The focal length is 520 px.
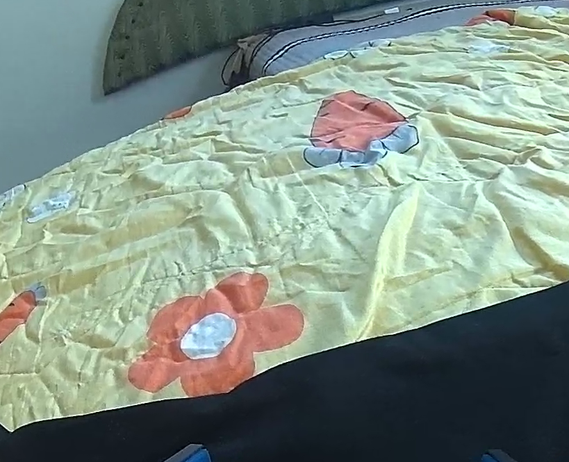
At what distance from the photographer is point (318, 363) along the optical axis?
22.0cm

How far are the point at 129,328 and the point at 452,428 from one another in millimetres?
208

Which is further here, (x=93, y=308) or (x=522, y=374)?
(x=93, y=308)

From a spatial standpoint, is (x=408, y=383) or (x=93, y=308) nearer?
(x=408, y=383)

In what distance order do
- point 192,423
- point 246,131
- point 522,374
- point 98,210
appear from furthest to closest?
point 246,131
point 98,210
point 192,423
point 522,374

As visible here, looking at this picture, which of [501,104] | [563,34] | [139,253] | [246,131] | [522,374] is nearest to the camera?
[522,374]

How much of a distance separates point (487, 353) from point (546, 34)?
1.972ft

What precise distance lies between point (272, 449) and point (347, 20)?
4.121 feet

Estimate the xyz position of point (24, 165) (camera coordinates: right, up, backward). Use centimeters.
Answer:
(-77.5, 22.5, -141.1)

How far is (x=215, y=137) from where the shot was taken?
0.586 m

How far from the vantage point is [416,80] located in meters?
0.567

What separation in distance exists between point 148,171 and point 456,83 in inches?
13.24

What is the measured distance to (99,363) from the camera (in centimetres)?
28.9

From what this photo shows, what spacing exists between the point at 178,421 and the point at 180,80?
132.5cm

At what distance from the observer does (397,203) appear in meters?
0.334

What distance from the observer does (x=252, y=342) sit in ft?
0.862

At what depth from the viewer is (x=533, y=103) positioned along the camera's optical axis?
42.4cm

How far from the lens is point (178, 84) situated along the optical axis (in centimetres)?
141.3

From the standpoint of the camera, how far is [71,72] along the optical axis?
1.337 meters

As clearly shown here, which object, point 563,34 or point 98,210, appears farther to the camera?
point 563,34

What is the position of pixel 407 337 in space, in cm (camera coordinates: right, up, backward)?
(5.4, -4.6, -22.0)

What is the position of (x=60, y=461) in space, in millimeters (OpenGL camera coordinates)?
(-111, -104, -214)

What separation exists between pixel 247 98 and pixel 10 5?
101.5 cm
